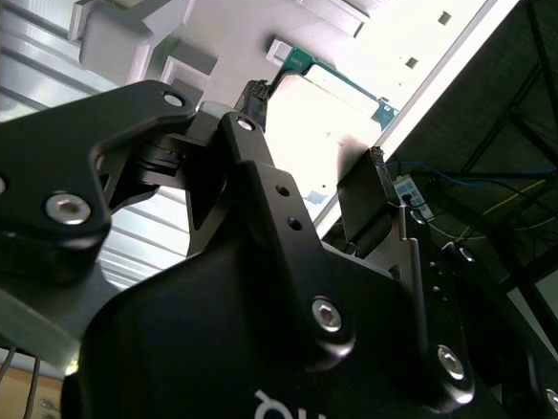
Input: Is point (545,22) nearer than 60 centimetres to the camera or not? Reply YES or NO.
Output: NO.
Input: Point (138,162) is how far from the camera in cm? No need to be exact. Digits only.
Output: 11
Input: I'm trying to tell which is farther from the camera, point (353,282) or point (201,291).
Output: point (353,282)
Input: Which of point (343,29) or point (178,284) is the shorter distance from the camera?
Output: point (178,284)
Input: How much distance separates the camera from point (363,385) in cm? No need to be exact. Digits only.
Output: 7
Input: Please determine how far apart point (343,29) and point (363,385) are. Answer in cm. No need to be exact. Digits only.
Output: 27
